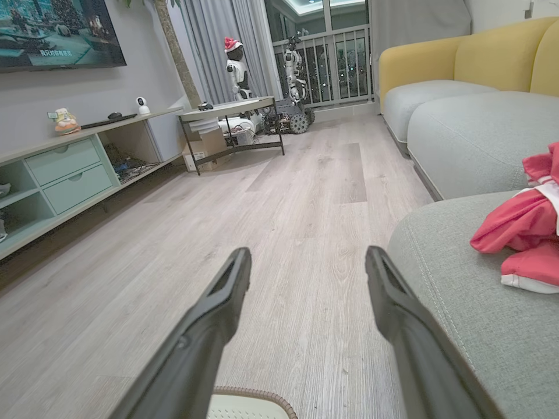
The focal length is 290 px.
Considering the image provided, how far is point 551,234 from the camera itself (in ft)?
0.86

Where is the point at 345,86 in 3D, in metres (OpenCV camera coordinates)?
(0.844, -1.582, 3.638)

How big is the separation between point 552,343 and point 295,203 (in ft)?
4.21

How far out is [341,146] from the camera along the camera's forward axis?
7.656 feet

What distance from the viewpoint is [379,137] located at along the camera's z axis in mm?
2336

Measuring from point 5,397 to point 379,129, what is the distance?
2.76 metres

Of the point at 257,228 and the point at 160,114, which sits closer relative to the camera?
the point at 257,228

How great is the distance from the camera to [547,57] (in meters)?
1.19

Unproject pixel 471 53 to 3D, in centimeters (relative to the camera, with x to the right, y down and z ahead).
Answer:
(138.1, -112.7, 192.9)

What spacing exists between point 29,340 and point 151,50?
2.59m

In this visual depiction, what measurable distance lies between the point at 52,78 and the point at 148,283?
5.145 ft

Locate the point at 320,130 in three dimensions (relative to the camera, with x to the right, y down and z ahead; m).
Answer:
(0.449, -0.861, 3.101)

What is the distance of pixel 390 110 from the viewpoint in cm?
209.3

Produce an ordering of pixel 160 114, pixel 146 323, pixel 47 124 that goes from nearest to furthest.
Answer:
pixel 146 323 < pixel 47 124 < pixel 160 114

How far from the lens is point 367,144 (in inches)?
88.41

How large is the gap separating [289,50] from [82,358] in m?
3.11

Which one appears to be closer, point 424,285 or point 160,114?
point 424,285

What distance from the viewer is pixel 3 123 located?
5.131 feet

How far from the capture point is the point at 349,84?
3609 mm

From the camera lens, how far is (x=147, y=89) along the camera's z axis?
8.572 feet

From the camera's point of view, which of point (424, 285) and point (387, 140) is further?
point (387, 140)

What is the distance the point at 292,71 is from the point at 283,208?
220.4 centimetres

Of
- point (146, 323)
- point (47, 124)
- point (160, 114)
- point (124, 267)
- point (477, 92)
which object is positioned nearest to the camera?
point (146, 323)
